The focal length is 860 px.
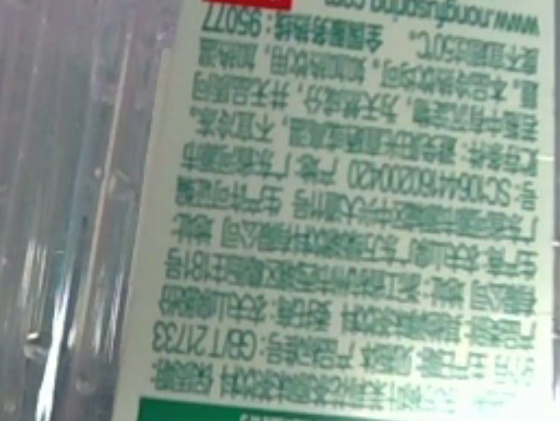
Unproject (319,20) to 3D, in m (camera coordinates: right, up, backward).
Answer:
(0.003, 0.016, -0.074)

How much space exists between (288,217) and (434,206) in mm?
12

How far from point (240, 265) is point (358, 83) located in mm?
19

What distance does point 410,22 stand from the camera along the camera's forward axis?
7.5 centimetres

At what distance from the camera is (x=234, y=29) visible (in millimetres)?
73

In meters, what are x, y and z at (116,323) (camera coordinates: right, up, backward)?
(-0.013, -0.009, -0.068)

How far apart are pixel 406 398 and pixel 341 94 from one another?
0.026 m

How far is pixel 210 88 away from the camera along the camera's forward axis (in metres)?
0.071

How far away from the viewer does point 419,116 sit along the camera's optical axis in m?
0.074

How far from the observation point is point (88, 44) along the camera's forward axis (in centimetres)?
7.2

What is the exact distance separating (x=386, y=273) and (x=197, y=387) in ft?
0.059

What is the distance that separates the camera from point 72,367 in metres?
0.068

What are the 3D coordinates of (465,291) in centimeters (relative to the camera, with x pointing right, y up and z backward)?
(1.5, -0.7, -7.2)

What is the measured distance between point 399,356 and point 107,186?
28mm

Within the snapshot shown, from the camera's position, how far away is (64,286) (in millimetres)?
69

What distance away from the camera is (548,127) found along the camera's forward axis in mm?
76

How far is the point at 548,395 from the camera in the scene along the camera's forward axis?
0.237 feet
